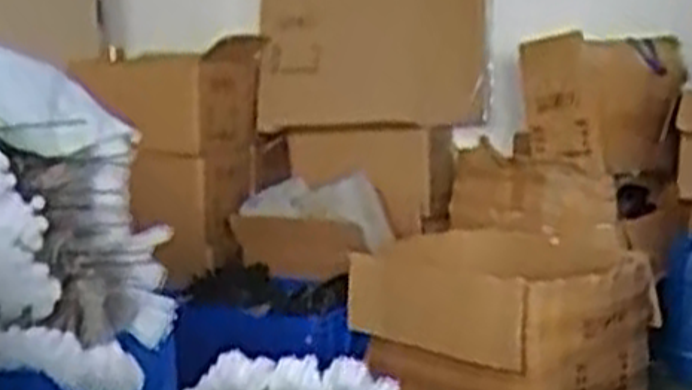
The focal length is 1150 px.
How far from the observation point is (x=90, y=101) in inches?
72.92

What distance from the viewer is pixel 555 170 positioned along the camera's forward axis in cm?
284.1

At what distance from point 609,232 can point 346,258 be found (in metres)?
0.637

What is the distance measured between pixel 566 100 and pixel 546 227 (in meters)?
0.390

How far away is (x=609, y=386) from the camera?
104.84 inches

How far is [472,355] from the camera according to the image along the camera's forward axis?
100.86 inches

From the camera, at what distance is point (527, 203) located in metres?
2.861

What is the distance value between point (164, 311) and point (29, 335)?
25.8cm

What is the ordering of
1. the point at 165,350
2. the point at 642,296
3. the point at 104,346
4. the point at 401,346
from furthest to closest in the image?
the point at 401,346 → the point at 642,296 → the point at 165,350 → the point at 104,346

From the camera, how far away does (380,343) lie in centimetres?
277.3

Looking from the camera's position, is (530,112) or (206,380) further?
(530,112)

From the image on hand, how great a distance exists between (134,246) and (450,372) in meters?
1.007

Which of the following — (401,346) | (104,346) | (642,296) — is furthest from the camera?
(401,346)

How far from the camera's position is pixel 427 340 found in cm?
263.8

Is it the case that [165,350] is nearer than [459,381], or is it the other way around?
[165,350]

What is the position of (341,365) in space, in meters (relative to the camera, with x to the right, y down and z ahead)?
(-0.008, 0.289, 1.944)

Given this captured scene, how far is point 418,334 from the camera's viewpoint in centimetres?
265.5

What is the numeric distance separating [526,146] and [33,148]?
1401mm

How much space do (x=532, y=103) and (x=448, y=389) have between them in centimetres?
69.4

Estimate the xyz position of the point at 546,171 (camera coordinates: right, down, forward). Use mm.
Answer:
(493, -57, 2818)

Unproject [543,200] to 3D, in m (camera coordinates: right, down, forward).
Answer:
(0.484, 0.013, 2.802)

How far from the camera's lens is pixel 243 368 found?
1.943m

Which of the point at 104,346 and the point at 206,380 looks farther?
the point at 206,380
